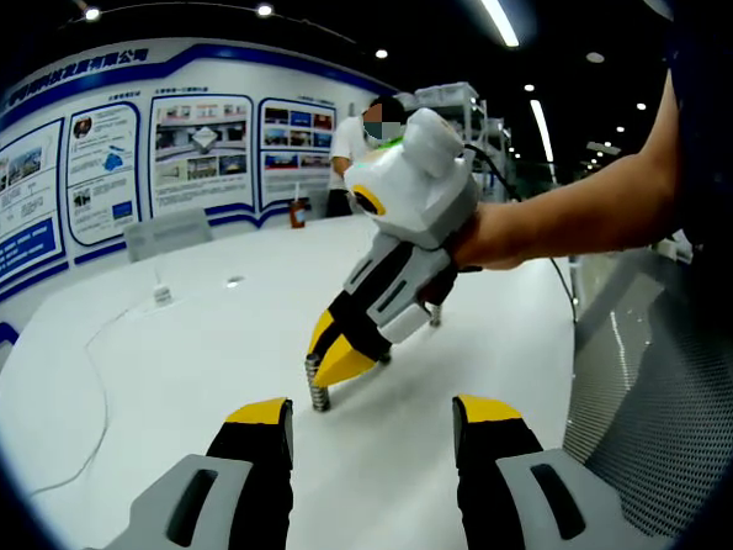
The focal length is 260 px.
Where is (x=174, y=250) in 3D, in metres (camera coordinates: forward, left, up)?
(0.865, 0.795, 0.103)

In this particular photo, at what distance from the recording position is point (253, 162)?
2075 mm

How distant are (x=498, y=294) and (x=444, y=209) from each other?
36.1cm

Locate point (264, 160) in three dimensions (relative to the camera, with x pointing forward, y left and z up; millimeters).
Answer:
(2153, 957, 1072)

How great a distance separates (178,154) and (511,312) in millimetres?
2327

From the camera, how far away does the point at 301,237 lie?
3.081ft

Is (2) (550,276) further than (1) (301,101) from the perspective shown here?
No

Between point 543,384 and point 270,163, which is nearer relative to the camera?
point 543,384

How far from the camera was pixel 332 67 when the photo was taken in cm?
227.1

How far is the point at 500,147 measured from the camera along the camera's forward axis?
2680 mm

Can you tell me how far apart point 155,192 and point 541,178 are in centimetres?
496.3

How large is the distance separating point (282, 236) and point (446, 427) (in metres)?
0.93

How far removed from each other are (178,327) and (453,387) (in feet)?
1.28

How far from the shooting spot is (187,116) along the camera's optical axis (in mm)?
1458

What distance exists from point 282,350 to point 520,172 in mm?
4577

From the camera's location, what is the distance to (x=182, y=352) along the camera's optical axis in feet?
0.88

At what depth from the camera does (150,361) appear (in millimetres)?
237

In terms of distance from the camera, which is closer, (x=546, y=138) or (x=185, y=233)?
(x=185, y=233)

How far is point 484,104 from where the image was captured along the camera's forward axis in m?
2.09

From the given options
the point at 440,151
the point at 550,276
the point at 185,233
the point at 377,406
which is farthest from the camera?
the point at 185,233

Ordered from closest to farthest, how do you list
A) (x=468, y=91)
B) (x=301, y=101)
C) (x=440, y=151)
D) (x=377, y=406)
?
1. (x=440, y=151)
2. (x=377, y=406)
3. (x=468, y=91)
4. (x=301, y=101)

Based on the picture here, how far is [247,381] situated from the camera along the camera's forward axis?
23.5 centimetres

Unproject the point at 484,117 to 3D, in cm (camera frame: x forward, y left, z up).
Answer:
(212.8, -121.0, 161.6)
